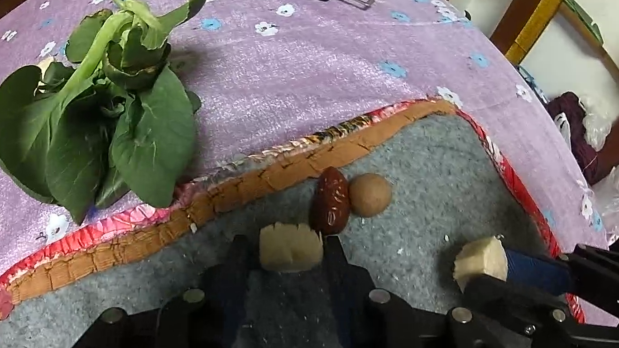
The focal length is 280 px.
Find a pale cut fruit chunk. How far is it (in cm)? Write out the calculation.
Pixel: (289, 248)
Edge pixels: (259, 247), (323, 247)
Span in pixels = 323 − 259 = 64 px
Actual span ≈ 2.6 cm
Depth = focal length × actual span / span in pixels = 280 × 2.6 / 64 = 11.4 cm
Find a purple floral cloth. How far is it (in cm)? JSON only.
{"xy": [335, 60], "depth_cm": 19.9}
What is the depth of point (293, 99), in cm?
16.7
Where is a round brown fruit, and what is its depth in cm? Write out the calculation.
Pixel: (370, 194)
Edge pixels: (369, 172), (373, 216)
Span in pixels = √((373 − 369)² + (216 − 172)²) = 44 px
Actual span ≈ 2.1 cm
Depth = focal length × actual span / span in pixels = 280 × 2.1 / 44 = 13.4 cm
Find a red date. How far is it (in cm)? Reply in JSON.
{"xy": [331, 201], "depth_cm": 12.7}
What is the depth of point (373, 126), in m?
0.156
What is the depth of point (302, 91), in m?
0.179
